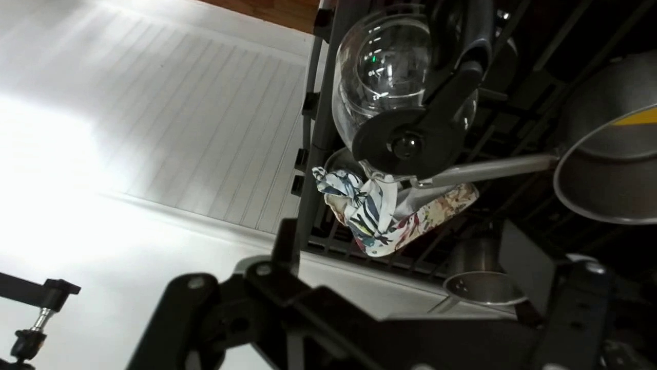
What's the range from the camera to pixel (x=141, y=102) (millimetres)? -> around 1167 millimeters
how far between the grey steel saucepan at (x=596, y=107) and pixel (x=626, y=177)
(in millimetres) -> around 148 millimeters
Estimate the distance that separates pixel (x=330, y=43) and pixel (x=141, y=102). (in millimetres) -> around 936 millimeters
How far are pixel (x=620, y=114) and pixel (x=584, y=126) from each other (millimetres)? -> around 43 millimeters
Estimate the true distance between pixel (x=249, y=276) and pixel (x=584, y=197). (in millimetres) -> around 517 millimeters
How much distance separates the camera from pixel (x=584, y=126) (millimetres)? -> around 432 millimeters
